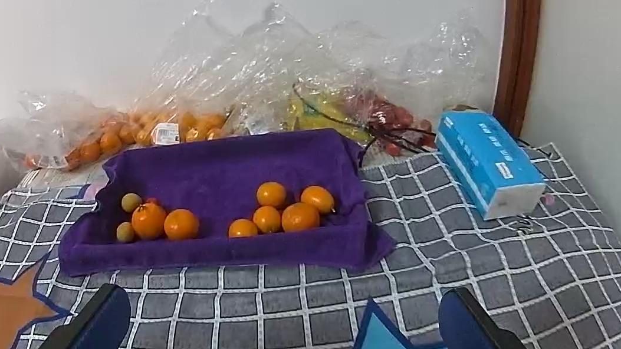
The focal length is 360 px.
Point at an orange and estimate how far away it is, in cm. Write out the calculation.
Location: (299, 215)
Edges: (282, 219), (319, 213)
Size in pixels = √((319 - 282)² + (219 - 213)²) = 37 px
Real size ≈ 4.1 cm
Distance from the camera = focal length · real size / size in pixels = 360 · 4.1 / 37 = 39.9 cm
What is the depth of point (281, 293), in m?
0.342
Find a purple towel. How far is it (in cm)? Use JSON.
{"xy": [213, 180], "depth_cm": 50.6}
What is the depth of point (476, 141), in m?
0.413
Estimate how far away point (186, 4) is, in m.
0.547
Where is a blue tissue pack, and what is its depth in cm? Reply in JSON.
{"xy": [492, 167], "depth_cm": 37.6}
